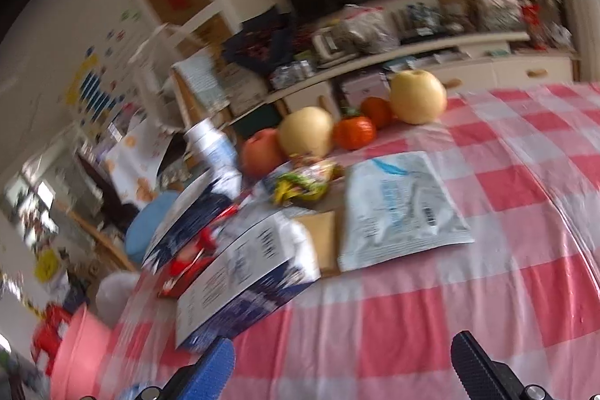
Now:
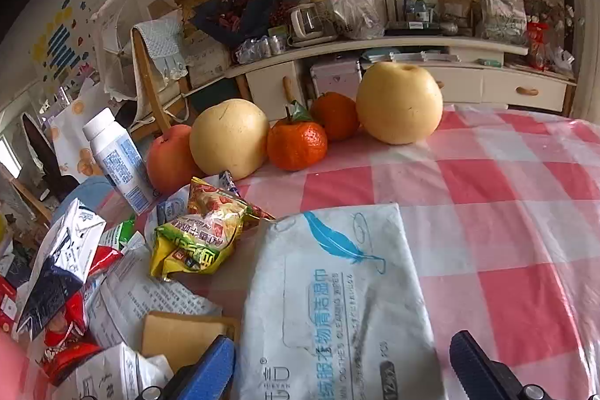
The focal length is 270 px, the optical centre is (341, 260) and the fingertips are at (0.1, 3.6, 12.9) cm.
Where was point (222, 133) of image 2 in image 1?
[304, 125]
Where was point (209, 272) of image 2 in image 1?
[315, 199]
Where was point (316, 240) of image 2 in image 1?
[379, 168]
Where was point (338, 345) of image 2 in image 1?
[400, 206]
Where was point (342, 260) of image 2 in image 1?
[395, 175]
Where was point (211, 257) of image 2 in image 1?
[317, 188]
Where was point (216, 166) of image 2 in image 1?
[301, 149]
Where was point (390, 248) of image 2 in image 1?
[421, 166]
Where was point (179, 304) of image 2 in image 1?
[299, 214]
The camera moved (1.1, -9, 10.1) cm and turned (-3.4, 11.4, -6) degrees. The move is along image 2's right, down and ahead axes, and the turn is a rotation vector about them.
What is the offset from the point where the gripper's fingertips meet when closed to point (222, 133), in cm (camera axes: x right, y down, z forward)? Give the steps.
In image 1: (304, 125)
Lens distortion: too large to triangulate
Depth ≈ 19.4 cm
Right of the camera ≈ -10.1 cm
Down from the camera ≈ -10.7 cm
Offset = (right, down, depth) - fingertips = (-10.1, -10.7, 19.4) - (0.1, 3.6, 12.9) = (-10.2, -14.3, 6.5) cm
Between the fingers? no
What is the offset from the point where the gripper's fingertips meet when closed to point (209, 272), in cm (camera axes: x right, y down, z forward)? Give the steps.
In image 1: (315, 199)
Lens distortion: small
Without the rotation = (315, 199) rotated by (3.4, -11.4, 6) degrees = (266, 174)
Parallax in y = 174 - 272 = -98 px
Pixels from centre = 174 - 260 = -86 px
Depth = (focal length · move down - pixels from centre · move ahead) / parallax = (270 · (-9) - (-86) · 10.1) / (-98) = (-2430 - (-868.6)) / (-98) = -1561.4 / (-98) = 15.9 cm
Right of the camera ≈ -8.5 cm
Down from the camera ≈ 0.8 cm
Offset = (right, down, depth) - fingertips = (-8.5, 0.8, 15.9) - (0.1, 3.6, 12.9) = (-8.6, -2.8, 3.0) cm
Between the fingers? no
